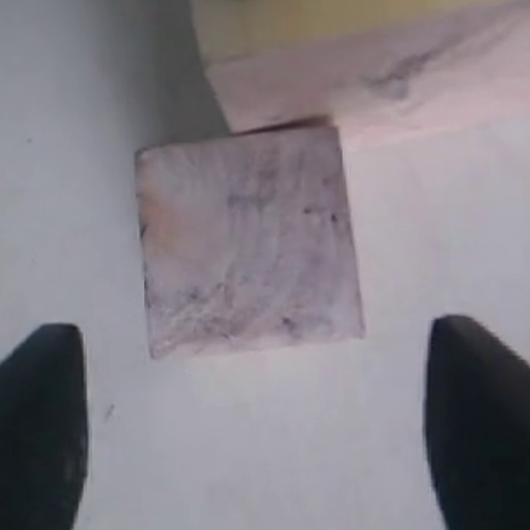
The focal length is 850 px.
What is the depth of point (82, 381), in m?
0.11
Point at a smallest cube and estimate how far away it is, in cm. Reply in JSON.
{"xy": [245, 226], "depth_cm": 15.5}
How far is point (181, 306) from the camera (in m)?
0.15
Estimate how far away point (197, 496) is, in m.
0.18
